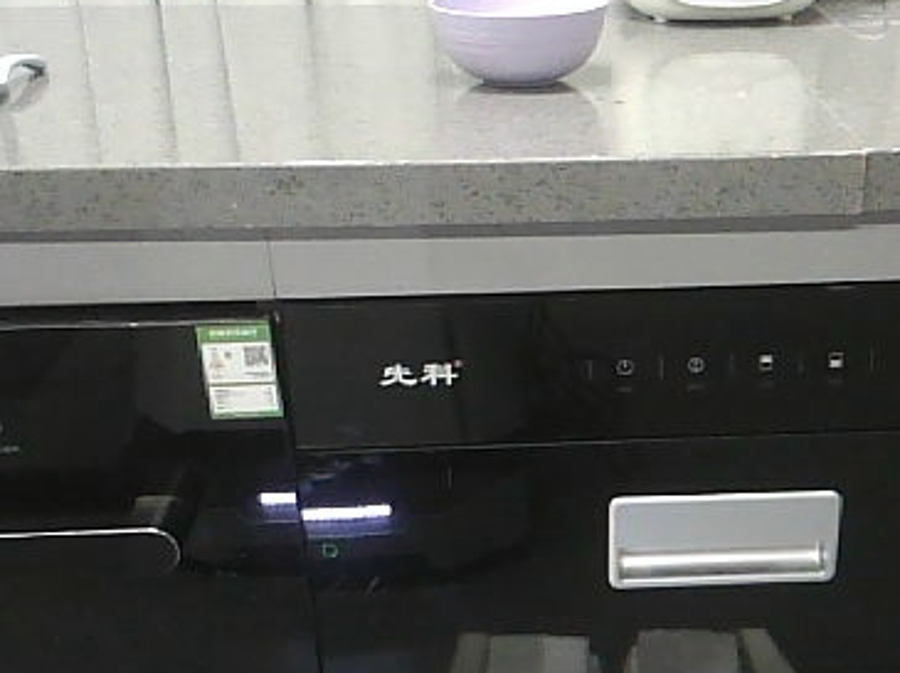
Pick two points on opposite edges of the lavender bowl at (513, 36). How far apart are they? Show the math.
Real span: about 11.6 cm
Opposite edges: (437, 36), (597, 36)
Apparent span = 597 - 437 = 160 px
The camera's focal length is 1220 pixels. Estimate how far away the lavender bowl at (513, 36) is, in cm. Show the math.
Depth = focal length * real span / apparent span = 1220 * 11.6 / 160 = 88.5 cm
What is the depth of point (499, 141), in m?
0.77
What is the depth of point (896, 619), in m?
0.91
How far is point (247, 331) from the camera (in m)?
0.77
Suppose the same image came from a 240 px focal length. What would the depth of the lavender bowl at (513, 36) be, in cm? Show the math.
Depth = focal length * real span / apparent span = 240 * 11.6 / 160 = 17.4 cm
